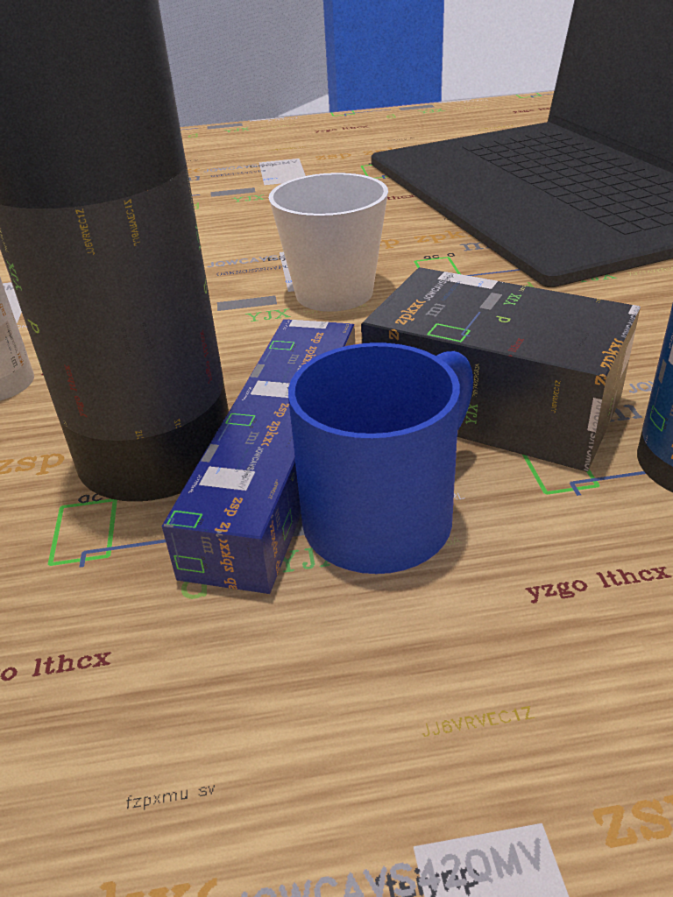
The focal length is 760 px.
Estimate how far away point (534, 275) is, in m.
0.565
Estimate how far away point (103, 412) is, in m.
0.359
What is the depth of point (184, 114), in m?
3.882
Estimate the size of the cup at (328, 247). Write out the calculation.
True size: about 10.3 cm
Edge pixels: (328, 173), (328, 311)
Apparent size = 311 - 173 = 138 px
